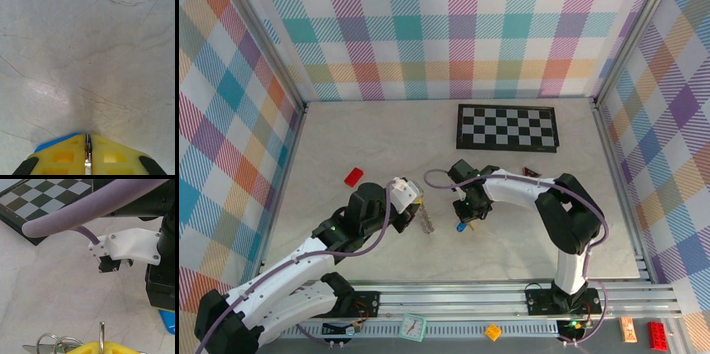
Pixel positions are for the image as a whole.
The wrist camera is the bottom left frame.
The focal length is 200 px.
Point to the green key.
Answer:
(60, 348)

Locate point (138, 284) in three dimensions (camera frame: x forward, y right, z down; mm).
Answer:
(314, 83, 30)

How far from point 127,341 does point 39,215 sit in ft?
0.982

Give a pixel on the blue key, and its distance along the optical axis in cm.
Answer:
(171,322), 25.6 cm

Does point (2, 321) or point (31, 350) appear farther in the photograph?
point (2, 321)

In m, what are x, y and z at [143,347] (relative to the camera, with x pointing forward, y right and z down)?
(0.252, 0.076, 0.109)

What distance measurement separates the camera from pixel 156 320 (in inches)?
10.70

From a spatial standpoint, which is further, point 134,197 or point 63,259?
point 63,259

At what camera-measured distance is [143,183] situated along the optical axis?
2.65 inches

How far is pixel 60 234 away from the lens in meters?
0.426

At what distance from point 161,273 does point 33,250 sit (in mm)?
287

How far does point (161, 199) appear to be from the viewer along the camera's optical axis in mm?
136

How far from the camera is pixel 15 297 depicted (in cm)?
34.4

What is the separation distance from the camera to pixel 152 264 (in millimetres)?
199

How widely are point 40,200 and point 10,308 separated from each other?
245 mm

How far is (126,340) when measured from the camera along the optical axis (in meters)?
0.263

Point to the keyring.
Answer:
(102, 332)

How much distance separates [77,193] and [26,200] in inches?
4.61

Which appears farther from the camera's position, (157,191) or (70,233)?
(70,233)

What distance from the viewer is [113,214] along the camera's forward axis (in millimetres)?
150
